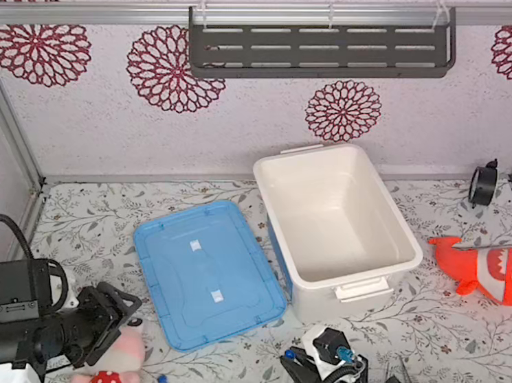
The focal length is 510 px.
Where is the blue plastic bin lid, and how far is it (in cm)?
(207, 280), 106.6 cm
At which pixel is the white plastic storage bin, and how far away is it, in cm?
(339, 231), 115.1 cm
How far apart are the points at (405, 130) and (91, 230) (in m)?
0.75
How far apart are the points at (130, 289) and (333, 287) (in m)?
0.43
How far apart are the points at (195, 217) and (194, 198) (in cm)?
6.1
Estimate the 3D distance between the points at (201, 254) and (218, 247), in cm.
4.2
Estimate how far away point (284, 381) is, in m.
0.92
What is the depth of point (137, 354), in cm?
87.5
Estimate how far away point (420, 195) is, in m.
1.21
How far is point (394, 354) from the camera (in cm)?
95.1
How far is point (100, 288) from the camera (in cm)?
72.1
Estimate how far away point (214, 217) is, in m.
1.17
